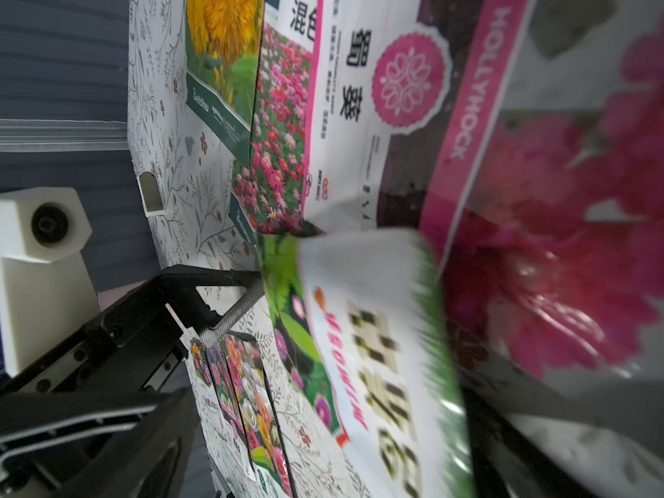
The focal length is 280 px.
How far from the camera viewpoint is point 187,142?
274 millimetres

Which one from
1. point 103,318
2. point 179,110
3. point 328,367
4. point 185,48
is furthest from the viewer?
point 179,110

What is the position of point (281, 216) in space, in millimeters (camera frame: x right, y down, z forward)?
(-29, -18, 161)

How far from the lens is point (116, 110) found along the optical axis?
59.4 cm

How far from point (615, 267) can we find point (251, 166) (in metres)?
0.169

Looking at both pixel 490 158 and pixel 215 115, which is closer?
pixel 490 158

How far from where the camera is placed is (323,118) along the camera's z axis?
4.64 inches

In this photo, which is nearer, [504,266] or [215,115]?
[504,266]

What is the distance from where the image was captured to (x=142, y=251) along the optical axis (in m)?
0.650

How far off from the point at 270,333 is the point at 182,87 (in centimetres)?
22.0

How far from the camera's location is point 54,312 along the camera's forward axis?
142 mm

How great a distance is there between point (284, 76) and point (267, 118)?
0.082 ft

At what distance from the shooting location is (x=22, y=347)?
0.419 ft

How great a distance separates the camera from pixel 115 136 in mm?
634

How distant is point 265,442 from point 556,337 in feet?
0.920

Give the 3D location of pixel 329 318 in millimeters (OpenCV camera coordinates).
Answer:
(-1, 24, 104)

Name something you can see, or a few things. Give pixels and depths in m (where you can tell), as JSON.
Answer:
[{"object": "Hollyhock packet", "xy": [523, 181], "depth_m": 0.069}, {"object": "green mimosa packet", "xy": [372, 345]}]

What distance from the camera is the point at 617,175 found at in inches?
2.22
